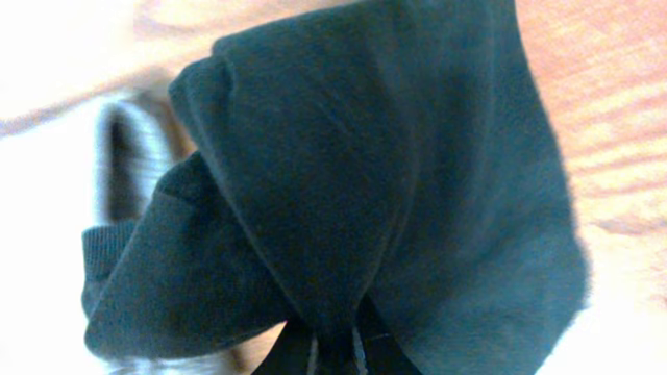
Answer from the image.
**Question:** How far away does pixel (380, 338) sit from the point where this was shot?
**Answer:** 6.7 cm

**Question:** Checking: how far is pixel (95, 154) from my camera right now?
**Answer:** 19.4 cm

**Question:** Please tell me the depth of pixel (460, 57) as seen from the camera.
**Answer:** 17.5 cm

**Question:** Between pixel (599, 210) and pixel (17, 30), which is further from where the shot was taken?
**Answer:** pixel (17, 30)

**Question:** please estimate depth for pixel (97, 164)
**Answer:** 19.4 cm

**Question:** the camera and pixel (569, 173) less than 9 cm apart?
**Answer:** nope

